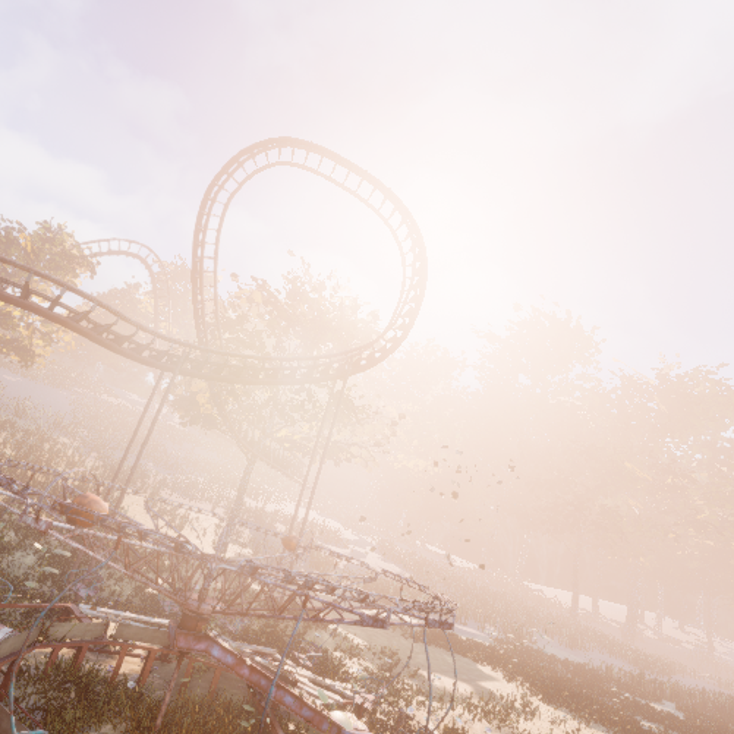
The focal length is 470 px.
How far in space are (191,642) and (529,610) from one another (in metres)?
53.5

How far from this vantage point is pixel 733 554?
2649 inches

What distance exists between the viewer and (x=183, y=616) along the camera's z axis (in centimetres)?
969

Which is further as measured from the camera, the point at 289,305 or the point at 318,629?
the point at 289,305

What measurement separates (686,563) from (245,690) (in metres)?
92.2

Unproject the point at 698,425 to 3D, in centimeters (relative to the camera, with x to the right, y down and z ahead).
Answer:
(4179, 714, 6335)

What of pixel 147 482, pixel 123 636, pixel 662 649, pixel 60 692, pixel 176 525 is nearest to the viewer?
pixel 60 692

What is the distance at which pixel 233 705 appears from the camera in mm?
11380

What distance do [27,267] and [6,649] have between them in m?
11.2

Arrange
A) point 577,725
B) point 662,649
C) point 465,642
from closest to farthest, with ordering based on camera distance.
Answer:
point 577,725
point 465,642
point 662,649

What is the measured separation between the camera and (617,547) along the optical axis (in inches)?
2486

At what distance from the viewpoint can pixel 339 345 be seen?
34.6 m

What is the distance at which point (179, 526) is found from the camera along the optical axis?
31.1m

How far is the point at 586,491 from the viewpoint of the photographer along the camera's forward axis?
60.2 meters

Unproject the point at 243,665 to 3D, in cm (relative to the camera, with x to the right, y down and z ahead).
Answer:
(-260, 616, 1007)

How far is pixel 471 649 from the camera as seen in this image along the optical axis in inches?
1017

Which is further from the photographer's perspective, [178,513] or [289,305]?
[178,513]

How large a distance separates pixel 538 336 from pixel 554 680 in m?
51.6

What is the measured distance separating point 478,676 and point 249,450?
58.6ft

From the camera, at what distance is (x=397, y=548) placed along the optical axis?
183 ft

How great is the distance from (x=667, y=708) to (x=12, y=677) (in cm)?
3557

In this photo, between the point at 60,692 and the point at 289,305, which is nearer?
the point at 60,692

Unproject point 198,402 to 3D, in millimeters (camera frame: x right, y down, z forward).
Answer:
(-11473, 2298, 31202)
